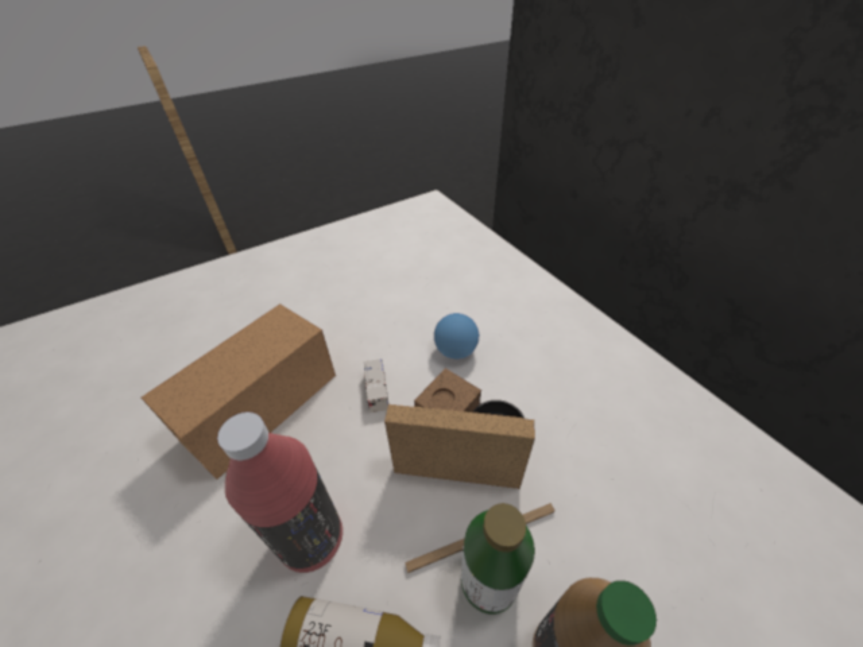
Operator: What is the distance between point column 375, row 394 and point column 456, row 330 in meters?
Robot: 0.137 m
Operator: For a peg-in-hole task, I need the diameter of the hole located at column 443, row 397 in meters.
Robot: 0.028 m
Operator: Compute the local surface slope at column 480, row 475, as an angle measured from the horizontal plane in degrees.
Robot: 90°
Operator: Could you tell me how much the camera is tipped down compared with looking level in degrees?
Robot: 45°
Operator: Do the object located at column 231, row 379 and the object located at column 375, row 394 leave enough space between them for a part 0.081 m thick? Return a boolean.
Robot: false
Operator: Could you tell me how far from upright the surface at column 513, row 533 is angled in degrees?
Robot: 89°
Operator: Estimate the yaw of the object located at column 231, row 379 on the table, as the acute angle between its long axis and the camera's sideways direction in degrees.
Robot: 53°
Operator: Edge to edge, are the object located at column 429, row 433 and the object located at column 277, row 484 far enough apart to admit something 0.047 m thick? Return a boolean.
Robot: true
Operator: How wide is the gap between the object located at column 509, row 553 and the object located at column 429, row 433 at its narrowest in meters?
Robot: 0.066 m
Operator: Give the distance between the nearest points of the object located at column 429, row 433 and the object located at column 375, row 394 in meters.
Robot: 0.068 m
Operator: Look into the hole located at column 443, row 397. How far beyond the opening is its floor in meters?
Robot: 0.006 m
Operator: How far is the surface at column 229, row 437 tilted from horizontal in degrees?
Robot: 0°
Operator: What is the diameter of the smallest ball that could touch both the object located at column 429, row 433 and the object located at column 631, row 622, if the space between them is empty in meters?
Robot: 0.118 m
